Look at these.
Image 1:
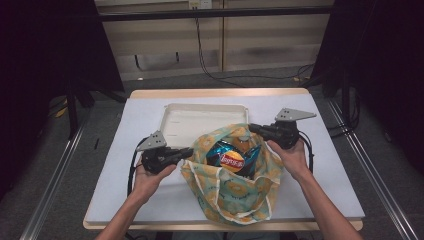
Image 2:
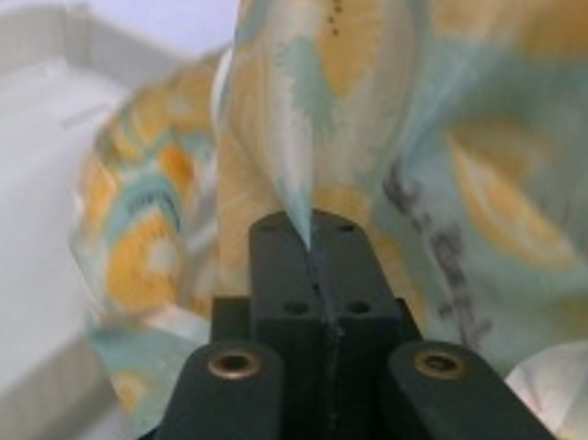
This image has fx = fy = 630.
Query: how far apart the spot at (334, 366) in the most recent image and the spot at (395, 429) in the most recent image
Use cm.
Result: 1.2 centimeters
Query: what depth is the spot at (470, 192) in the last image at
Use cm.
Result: 12.1 centimeters
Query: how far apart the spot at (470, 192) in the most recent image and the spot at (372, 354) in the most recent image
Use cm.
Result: 5.2 centimeters
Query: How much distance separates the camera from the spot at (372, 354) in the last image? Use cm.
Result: 8.0 centimeters
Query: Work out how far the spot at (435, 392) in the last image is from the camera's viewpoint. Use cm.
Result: 6.9 centimeters
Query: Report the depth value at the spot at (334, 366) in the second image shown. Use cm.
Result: 8.0 centimeters
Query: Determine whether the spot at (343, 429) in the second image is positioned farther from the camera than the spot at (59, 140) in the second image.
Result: no
